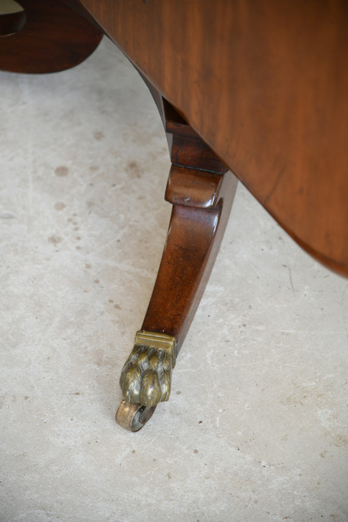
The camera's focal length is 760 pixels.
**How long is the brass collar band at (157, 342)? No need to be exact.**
44 mm

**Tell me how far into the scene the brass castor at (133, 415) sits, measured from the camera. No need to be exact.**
745 mm

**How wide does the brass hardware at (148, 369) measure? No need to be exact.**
46 mm

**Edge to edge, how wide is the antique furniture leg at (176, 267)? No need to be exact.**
48 mm

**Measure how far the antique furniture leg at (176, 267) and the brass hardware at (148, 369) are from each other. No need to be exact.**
118 mm

